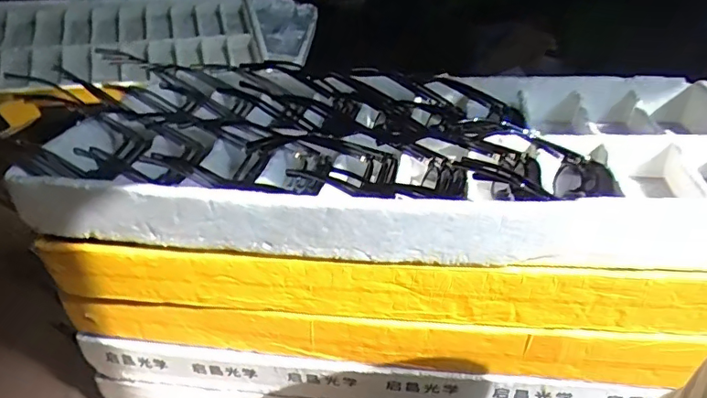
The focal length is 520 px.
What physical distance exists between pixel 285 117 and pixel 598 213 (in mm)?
416

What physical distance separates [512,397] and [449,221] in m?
0.264

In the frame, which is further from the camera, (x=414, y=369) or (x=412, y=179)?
(x=412, y=179)

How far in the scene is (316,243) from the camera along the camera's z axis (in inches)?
20.36

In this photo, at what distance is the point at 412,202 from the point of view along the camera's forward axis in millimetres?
482

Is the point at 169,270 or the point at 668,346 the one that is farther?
the point at 169,270

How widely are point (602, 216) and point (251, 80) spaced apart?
56.7 centimetres

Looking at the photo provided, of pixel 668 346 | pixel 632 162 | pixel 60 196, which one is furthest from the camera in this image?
pixel 632 162

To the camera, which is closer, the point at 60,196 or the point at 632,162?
the point at 60,196

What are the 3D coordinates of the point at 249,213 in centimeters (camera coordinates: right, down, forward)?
(-9.9, 1.5, 50.5)

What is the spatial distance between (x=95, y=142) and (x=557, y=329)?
624 millimetres

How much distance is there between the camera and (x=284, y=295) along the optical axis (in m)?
0.569

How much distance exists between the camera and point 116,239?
56.6cm

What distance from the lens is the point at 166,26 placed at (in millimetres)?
1492

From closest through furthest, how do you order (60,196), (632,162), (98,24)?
(60,196)
(632,162)
(98,24)

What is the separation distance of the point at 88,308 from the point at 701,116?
2.901ft

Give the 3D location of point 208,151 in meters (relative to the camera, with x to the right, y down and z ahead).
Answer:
(-0.185, -0.060, 0.683)

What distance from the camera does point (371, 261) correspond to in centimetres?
51.8

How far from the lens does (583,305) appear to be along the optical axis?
501 mm

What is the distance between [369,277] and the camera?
1.750 feet

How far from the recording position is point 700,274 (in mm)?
462

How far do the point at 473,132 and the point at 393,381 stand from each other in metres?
0.311

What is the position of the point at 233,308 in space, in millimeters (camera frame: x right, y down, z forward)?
(-136, 126, 599)
